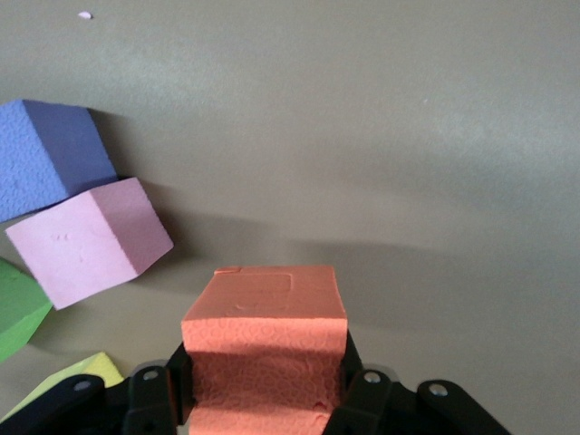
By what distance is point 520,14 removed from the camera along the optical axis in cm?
22.0

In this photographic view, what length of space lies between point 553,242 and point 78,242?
0.326 metres

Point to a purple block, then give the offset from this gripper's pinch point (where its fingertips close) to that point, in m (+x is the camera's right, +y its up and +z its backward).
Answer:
[41, 154], offset (-0.133, 0.100, -0.034)

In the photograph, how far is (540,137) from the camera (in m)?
0.238

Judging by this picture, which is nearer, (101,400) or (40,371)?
(101,400)

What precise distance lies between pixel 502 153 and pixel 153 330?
302 millimetres

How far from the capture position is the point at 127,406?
4.08 inches

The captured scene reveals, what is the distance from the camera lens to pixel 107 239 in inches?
8.29

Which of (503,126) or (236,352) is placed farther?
(503,126)

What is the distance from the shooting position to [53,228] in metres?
0.211

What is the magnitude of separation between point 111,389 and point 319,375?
0.070m

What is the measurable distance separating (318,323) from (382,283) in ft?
0.525

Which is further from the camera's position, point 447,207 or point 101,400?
point 447,207

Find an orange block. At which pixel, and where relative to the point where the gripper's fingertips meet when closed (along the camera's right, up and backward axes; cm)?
(265, 349), offset (0.0, 1.6, 3.8)

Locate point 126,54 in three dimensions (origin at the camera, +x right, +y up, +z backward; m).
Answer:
(-0.114, 0.114, -0.238)

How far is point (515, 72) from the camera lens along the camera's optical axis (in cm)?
22.8

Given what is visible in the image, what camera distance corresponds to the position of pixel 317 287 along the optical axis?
0.502 ft

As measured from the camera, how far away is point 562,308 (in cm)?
27.0

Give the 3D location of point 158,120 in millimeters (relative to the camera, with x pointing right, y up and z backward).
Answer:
(-96, 71, -249)
